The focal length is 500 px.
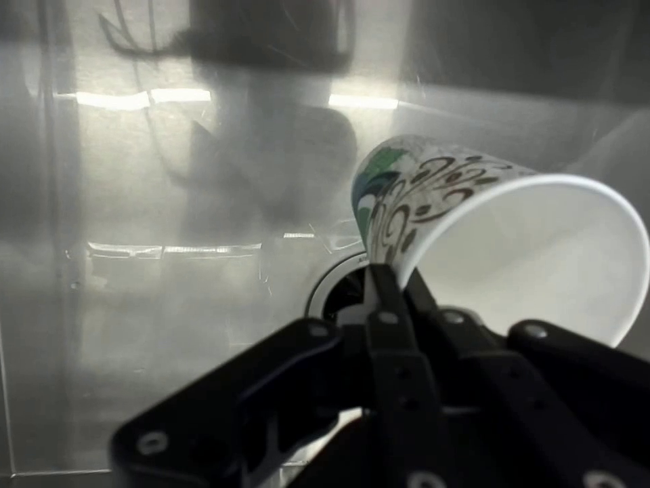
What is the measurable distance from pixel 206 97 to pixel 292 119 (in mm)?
60

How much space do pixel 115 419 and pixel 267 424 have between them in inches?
13.42

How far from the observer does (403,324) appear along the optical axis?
4.97 inches

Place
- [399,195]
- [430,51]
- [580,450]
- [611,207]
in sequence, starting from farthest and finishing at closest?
[430,51], [399,195], [611,207], [580,450]

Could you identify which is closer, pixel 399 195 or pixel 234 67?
pixel 399 195

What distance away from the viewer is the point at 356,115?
35.1 cm

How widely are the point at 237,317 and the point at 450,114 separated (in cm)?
21.9

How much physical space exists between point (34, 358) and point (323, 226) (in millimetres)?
238

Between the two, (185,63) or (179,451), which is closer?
(179,451)

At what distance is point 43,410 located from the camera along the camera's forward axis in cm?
37.4

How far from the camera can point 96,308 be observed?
359 mm

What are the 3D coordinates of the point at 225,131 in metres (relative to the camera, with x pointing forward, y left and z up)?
(0.337, 0.069, 0.077)

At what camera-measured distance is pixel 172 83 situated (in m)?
0.321

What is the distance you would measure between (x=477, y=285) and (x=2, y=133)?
0.991ft

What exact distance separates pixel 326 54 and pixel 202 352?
0.239 m

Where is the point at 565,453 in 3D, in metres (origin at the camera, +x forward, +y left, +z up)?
(0.076, -0.036, -0.031)

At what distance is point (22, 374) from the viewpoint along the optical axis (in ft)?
1.188

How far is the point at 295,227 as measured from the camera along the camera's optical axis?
0.370m

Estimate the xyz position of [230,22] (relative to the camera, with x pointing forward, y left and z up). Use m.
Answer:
(0.316, 0.061, 0.142)

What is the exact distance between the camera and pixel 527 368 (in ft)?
0.332

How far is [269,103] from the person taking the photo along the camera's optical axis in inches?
13.27

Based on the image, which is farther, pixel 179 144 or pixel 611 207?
pixel 179 144

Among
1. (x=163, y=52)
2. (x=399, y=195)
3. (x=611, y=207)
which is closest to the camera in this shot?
(x=611, y=207)
